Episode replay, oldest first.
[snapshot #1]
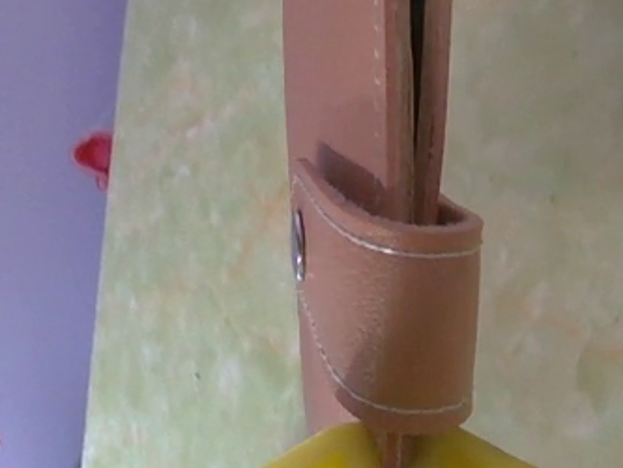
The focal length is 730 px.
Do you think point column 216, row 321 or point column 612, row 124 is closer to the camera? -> point column 612, row 124
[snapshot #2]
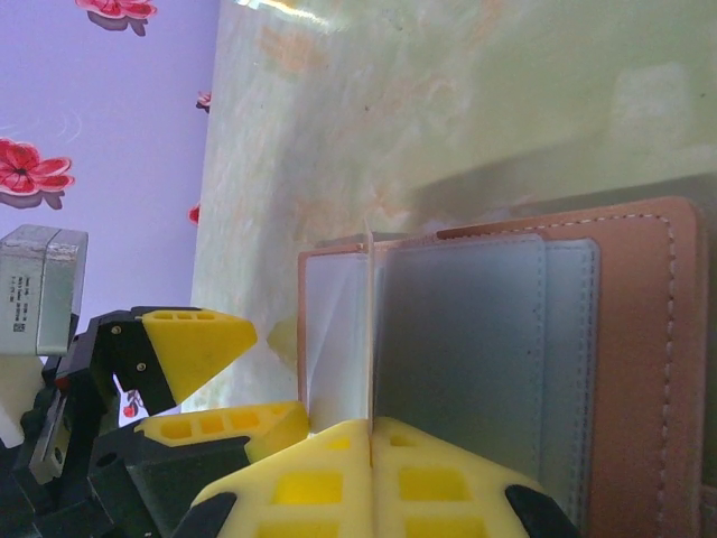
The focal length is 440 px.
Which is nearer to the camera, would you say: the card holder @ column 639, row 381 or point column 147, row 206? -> the card holder @ column 639, row 381
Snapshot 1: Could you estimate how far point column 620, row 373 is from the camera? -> about 21.0 cm
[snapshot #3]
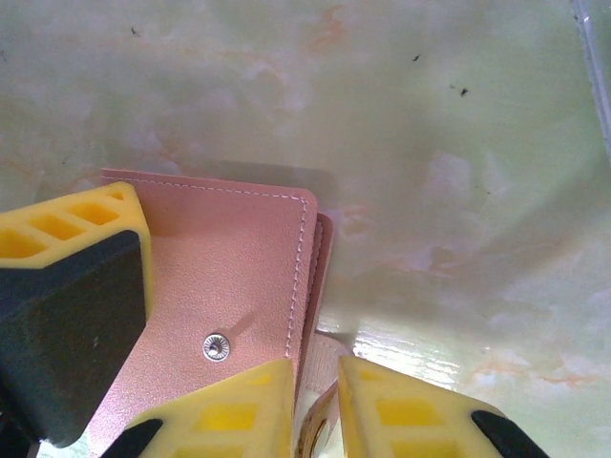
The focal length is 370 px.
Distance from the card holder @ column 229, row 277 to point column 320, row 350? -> about 4.1 cm
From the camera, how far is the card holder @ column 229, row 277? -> about 11.5 cm
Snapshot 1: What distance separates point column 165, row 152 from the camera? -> about 49.9 cm
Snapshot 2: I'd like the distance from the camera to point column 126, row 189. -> about 62.7 cm
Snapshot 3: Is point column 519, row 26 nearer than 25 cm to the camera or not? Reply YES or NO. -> YES
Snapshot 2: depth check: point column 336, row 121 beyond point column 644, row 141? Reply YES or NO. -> YES
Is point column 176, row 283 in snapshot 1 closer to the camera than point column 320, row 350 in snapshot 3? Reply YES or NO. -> NO
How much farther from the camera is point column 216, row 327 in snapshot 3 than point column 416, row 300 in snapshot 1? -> 4.0 cm
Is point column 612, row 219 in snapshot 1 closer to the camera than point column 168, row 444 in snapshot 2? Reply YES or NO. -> NO
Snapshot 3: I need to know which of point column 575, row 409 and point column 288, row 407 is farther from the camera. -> point column 575, row 409
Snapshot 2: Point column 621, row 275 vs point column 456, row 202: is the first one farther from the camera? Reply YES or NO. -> NO
